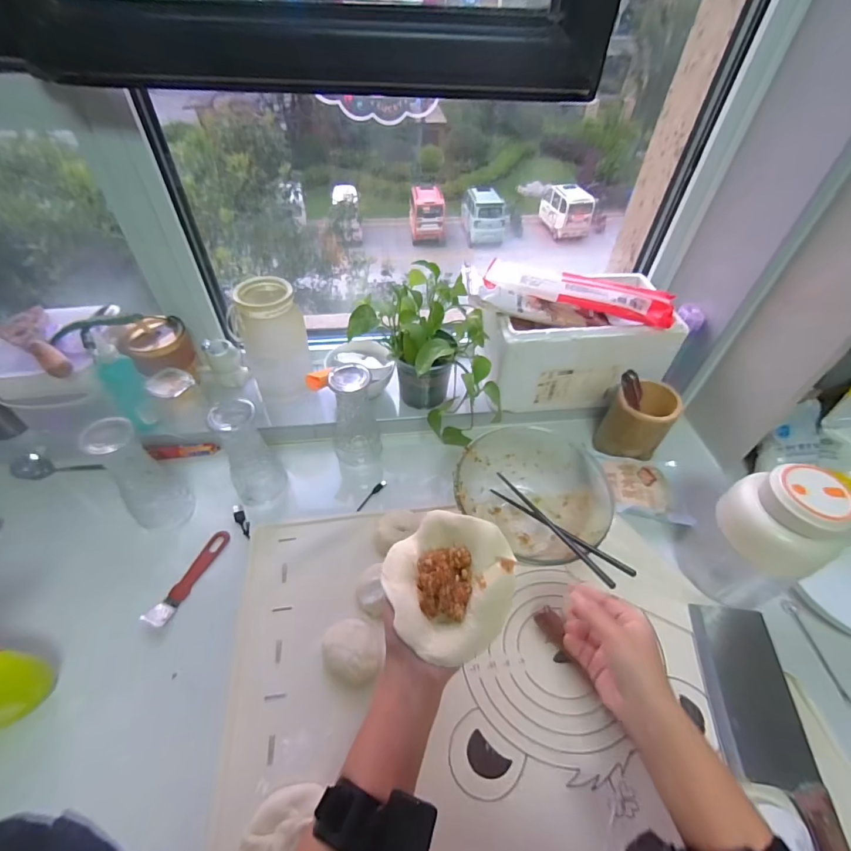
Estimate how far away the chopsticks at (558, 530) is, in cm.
54.9
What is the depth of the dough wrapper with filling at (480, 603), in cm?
40.4
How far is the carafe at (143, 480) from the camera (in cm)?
55.8
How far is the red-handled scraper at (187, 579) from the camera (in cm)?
56.6
